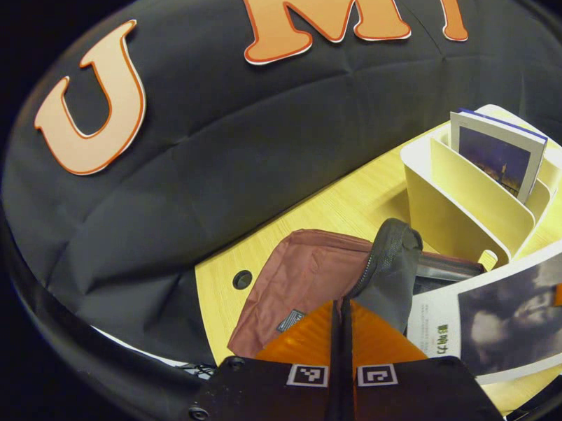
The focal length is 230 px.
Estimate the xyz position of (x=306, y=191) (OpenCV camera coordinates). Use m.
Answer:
(0.063, -0.055, 0.561)

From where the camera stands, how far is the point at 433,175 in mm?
354

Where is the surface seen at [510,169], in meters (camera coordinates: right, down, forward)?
(0.326, -0.075, 0.191)

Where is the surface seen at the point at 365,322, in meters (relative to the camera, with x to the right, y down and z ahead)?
(0.042, 0.070, 0.101)

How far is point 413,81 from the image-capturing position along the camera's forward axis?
404 millimetres

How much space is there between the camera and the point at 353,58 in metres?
0.333

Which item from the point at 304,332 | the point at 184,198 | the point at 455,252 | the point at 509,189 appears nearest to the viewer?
the point at 304,332

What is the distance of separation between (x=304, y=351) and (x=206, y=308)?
1.632 feet

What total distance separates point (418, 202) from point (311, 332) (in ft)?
1.086

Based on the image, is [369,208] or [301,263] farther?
[369,208]

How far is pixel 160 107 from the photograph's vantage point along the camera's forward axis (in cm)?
30.0

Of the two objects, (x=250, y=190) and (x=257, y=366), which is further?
(x=250, y=190)

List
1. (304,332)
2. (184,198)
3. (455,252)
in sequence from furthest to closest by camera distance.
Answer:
(184,198) > (455,252) > (304,332)

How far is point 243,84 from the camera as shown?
12.75 inches

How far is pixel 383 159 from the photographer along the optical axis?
58.1 cm

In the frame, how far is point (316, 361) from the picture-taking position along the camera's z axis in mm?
72

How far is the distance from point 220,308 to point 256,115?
471 millimetres

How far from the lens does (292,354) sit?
0.259 ft

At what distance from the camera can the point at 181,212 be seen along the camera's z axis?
46.0 cm

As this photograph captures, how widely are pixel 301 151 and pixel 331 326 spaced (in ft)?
1.400

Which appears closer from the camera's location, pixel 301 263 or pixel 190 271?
pixel 301 263

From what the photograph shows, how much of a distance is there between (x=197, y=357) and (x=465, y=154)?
0.919 meters

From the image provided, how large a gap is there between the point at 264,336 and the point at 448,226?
1.130 feet
